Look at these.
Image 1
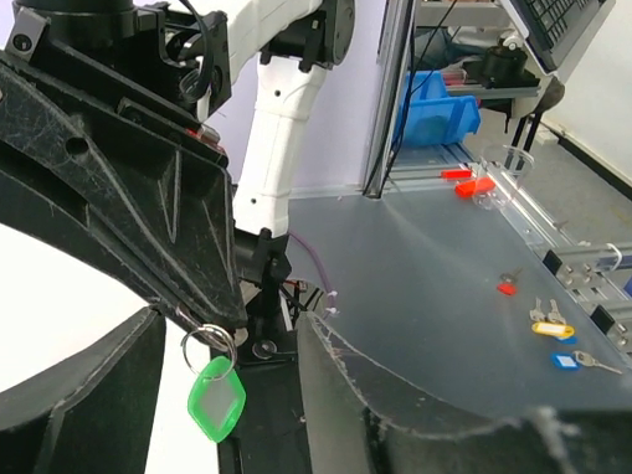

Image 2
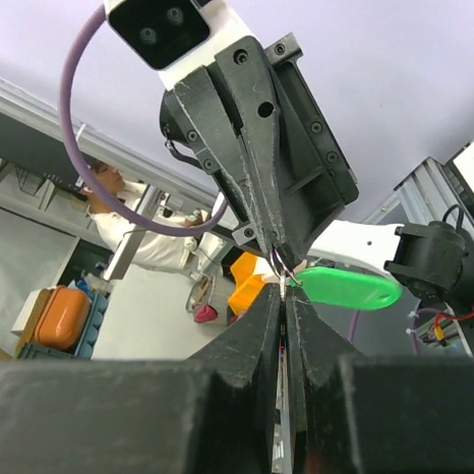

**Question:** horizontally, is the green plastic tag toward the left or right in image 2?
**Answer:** right

